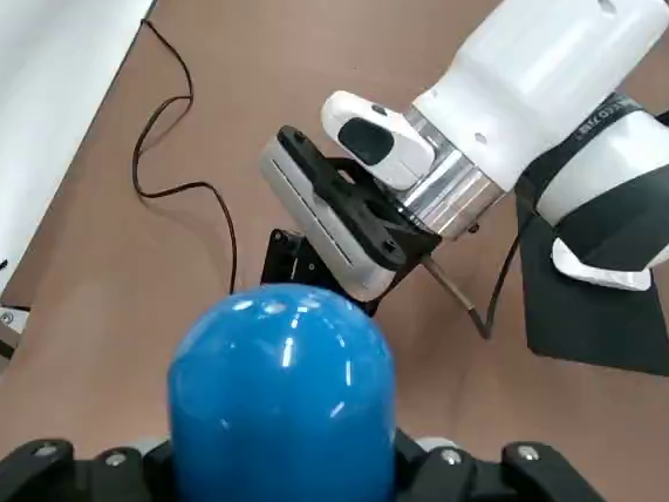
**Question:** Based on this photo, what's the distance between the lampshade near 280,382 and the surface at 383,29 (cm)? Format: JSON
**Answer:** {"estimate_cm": 70.8}

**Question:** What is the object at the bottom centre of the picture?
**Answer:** It is a shiny blue object with a smooth, rounded dome shape.

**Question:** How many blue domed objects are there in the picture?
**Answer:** There is one blue domed object.

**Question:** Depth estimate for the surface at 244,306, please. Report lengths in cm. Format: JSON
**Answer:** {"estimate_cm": 10.3}

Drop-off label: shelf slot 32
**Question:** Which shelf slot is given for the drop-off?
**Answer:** Slot 32

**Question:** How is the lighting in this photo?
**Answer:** Bright, with shiny reflections

